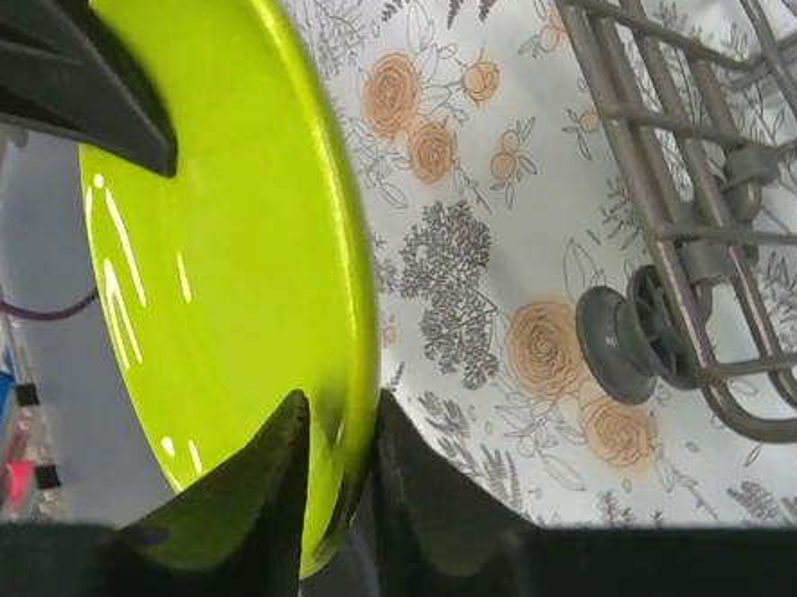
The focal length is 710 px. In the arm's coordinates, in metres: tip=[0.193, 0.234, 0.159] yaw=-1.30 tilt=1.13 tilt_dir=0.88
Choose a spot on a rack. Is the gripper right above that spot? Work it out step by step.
Rack: pixel (738, 169)
Where the gripper would land: (339, 402)
Error right in the image ≈ 0.034 m
Error up in the image ≈ 0.056 m
Image right, in the arm's axes = (cos(yaw), sin(yaw)) = (cos(-1.30), sin(-1.30)) = (0.267, -0.964)
Image up, in the arm's axes = (-sin(yaw), cos(yaw)) = (0.964, 0.267)
Move = error right · image right + error up · image up = 0.034 · (0.267, -0.964) + 0.056 · (0.964, 0.267) = (0.063, -0.018) m
Target = tip + move = (0.193, 0.234) + (0.063, -0.018) = (0.256, 0.216) m
Distance to move = √(0.063² + (-0.018)²) = 0.066 m
Lined up (within 0.02 m)? 0.066 ≥ 0.02, so no
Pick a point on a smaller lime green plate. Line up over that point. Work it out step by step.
Smaller lime green plate: pixel (231, 263)
Where the gripper would land: (339, 402)
Error right in the image ≈ -0.052 m
Error up in the image ≈ 0.031 m
Image right, in the arm's axes = (cos(yaw), sin(yaw)) = (cos(-1.30), sin(-1.30)) = (0.267, -0.964)
Image up, in the arm's axes = (-sin(yaw), cos(yaw)) = (0.964, 0.267)
Move = error right · image right + error up · image up = -0.052 · (0.267, -0.964) + 0.031 · (0.964, 0.267) = (0.016, 0.058) m
Target = tip + move = (0.193, 0.234) + (0.016, 0.058) = (0.209, 0.292) m
Distance to move = √(0.016² + 0.058²) = 0.060 m
Lined up before moving (within 0.02 m)? 0.060 ≥ 0.02, so no
